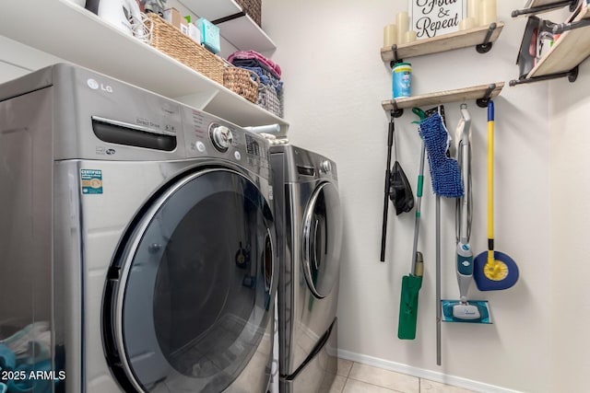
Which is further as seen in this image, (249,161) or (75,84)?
(249,161)

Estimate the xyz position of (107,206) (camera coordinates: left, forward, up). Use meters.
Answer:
(0.32, 0.47, -0.02)

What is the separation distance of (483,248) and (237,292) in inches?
54.1

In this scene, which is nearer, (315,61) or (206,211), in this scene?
(206,211)

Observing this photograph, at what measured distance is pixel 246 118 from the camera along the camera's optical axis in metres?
1.75

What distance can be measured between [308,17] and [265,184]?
1.56 meters

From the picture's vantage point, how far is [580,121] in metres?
1.08

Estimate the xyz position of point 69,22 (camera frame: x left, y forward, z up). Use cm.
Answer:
(68, 81, 52)

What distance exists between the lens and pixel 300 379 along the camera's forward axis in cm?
111

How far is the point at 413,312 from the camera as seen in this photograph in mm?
1514

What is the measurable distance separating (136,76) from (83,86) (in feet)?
2.79

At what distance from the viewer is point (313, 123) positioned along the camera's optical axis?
186 centimetres

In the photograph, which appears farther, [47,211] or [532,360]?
[532,360]

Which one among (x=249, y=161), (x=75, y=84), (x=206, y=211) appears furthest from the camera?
(x=249, y=161)

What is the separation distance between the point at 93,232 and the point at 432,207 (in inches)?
62.4

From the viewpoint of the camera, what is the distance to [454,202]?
1509 mm

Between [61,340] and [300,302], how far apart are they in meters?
0.78

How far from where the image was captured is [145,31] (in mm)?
1021

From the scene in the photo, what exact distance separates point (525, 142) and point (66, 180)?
186 centimetres

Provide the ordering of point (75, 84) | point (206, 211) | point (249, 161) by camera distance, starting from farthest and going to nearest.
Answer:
point (249, 161) → point (206, 211) → point (75, 84)

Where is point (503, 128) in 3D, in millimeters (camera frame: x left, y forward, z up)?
(-1112, 1438, 363)

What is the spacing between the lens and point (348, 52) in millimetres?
1768

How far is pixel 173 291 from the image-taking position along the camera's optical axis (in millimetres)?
568
